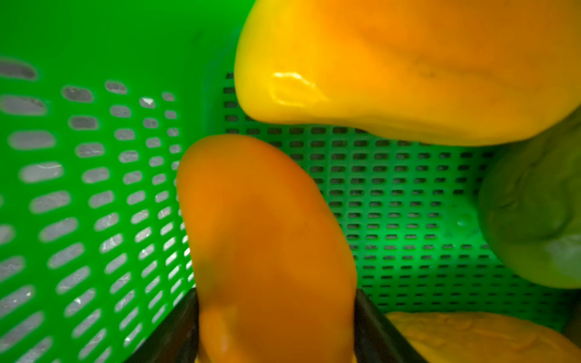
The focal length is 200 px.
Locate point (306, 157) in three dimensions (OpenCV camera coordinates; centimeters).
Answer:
(1.8, -1.5, 13.7)

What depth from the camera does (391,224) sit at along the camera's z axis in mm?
148

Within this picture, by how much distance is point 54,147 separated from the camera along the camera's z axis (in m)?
0.063

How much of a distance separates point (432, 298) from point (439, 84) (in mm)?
168

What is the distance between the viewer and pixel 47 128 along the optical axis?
0.200ft

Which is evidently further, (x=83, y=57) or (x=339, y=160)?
(x=339, y=160)

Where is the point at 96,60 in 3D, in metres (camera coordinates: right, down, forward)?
(-0.061, -0.038, 0.067)

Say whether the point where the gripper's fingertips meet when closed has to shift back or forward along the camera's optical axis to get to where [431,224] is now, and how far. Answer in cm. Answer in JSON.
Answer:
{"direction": "forward", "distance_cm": 5.3}

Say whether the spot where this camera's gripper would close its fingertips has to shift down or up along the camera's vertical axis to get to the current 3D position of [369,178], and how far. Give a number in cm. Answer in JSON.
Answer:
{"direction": "up", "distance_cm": 5.3}

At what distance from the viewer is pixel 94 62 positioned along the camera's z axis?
0.219 feet

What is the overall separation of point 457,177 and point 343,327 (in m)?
0.126

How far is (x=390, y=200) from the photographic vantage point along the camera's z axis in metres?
0.142

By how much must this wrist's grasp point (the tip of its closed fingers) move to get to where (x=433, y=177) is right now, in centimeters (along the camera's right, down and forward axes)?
(10.3, -5.3, 4.2)

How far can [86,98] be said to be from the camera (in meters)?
0.068

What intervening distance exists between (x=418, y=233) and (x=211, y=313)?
0.147 m

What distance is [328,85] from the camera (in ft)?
0.198

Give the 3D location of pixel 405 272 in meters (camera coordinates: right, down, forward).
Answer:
(0.096, 0.065, 0.155)

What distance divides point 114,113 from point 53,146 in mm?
20

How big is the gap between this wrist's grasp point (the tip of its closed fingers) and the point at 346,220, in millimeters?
75

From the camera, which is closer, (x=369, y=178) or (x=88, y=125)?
(x=88, y=125)

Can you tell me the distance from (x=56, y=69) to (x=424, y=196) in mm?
189

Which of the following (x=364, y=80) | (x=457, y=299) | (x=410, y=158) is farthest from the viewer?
(x=457, y=299)

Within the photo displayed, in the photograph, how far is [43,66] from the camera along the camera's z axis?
0.058m

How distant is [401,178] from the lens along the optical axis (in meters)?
0.138

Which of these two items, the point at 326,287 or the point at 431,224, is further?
the point at 431,224

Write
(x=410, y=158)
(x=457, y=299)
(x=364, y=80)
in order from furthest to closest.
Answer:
(x=457, y=299)
(x=410, y=158)
(x=364, y=80)

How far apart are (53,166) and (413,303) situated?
22.4 cm
